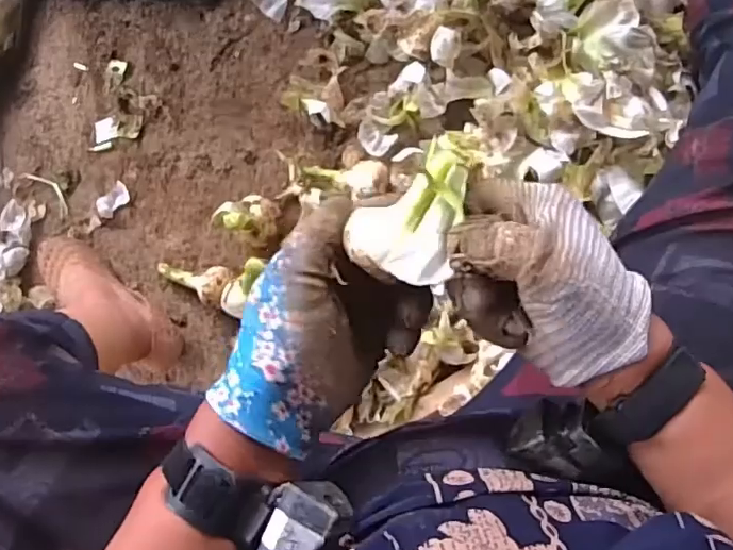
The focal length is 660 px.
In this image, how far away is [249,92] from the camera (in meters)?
0.724

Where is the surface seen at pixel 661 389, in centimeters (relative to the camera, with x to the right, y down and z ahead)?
(14.7, 5.4, 29.7)

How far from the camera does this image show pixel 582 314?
0.284m

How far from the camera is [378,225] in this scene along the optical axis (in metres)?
0.315

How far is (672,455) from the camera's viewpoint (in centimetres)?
29.8

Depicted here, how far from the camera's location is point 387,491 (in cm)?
31.9

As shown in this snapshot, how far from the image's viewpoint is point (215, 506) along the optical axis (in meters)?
0.300

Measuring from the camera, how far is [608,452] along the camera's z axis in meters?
0.317

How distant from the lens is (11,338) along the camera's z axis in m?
0.384

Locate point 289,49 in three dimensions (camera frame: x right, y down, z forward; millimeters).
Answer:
(-84, -257, 709)

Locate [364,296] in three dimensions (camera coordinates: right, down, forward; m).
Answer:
(-0.001, 0.011, 0.340)

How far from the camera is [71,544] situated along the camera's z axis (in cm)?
33.2
